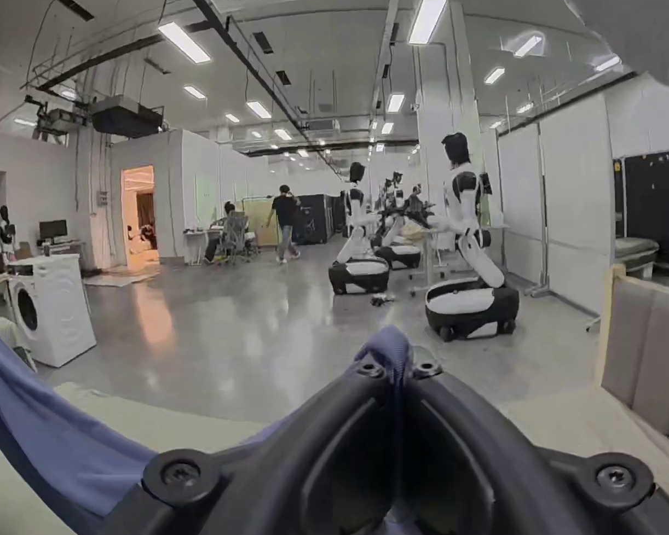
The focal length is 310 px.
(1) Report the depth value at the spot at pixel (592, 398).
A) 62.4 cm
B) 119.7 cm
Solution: A) 62.4 cm
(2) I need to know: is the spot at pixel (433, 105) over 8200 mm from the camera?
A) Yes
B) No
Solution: B) No
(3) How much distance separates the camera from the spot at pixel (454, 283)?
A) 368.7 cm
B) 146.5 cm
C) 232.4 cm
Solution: C) 232.4 cm
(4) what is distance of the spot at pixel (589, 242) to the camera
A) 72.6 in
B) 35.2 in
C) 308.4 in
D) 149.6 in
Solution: A) 72.6 in
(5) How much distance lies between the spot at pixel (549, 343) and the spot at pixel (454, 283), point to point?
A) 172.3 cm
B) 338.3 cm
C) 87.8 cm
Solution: C) 87.8 cm
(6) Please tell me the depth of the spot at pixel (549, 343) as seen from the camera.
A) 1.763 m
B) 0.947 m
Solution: A) 1.763 m
